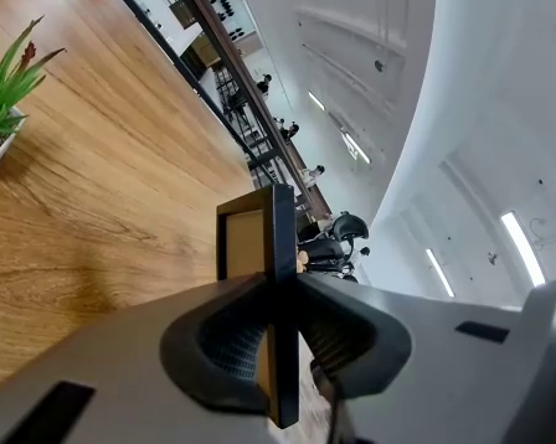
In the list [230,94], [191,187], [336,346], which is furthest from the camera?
[230,94]

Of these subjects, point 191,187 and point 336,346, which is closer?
point 336,346

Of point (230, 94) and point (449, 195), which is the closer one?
point (449, 195)

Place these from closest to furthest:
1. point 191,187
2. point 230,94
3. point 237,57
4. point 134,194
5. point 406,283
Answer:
point 134,194, point 191,187, point 237,57, point 230,94, point 406,283

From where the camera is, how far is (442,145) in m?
2.040

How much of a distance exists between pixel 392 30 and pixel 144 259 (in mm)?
3609

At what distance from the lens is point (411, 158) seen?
6.530 ft

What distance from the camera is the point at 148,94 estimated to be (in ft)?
0.982

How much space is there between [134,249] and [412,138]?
2.266 m

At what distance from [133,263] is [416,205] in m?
5.150

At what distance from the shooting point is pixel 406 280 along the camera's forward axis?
14.423ft

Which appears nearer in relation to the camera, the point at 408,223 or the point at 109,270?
the point at 109,270

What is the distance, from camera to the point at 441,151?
7.229 feet

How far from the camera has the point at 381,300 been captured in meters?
0.071

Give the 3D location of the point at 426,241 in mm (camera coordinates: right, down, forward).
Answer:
(3800, 643, 4188)

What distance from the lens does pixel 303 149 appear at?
5.393m

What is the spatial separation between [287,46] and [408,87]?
17.280 feet

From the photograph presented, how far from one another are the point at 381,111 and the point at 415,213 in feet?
8.831

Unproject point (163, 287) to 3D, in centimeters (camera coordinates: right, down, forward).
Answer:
(-14.5, 8.8, 22.0)

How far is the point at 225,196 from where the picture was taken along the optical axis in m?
0.526

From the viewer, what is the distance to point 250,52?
14.398ft

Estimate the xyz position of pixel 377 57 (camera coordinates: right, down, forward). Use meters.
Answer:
(1.831, -2.838, 2.296)

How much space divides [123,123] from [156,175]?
0.105 meters
